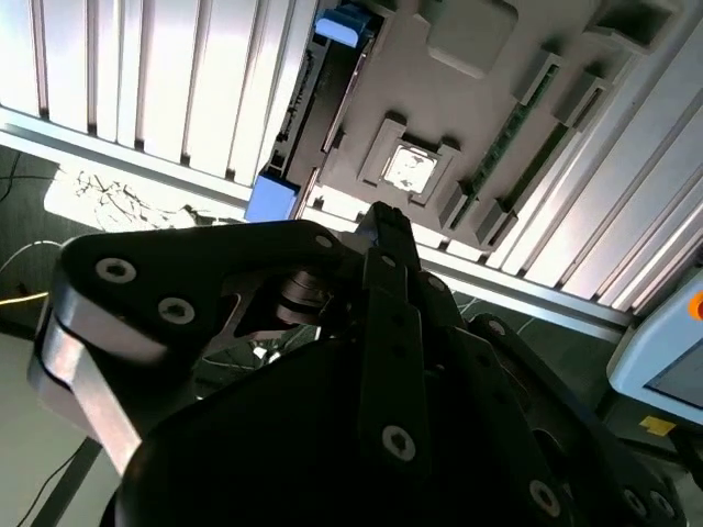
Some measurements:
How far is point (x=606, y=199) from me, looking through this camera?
362 millimeters
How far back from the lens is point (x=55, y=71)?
338 millimeters
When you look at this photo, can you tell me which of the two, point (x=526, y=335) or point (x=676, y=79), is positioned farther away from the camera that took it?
Point (x=526, y=335)
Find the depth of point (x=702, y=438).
1515 millimeters
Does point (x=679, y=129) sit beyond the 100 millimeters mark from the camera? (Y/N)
Y
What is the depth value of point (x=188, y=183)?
384 millimeters
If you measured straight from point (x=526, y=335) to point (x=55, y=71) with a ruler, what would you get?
1534 millimeters
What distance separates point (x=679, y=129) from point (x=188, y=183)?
400 millimeters
